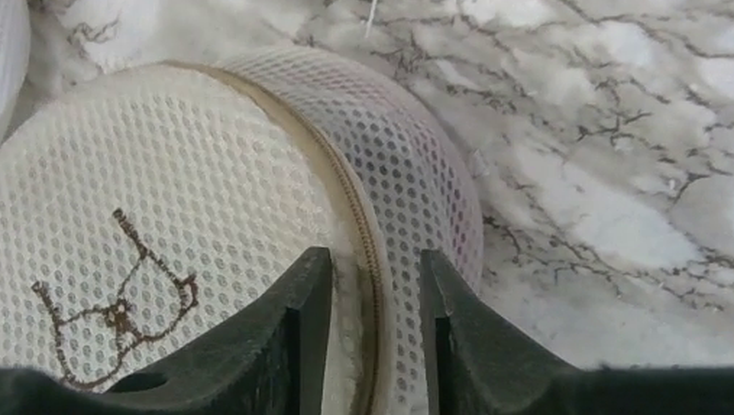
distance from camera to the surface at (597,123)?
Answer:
around 229 millimeters
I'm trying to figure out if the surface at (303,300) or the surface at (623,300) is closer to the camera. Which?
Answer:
the surface at (303,300)
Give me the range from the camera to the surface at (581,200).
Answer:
around 234 millimeters
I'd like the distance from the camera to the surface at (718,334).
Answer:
around 219 millimeters
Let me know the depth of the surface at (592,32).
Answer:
around 226 millimeters
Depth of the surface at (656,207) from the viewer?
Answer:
around 223 millimeters
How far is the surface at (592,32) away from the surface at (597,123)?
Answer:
around 34 millimeters
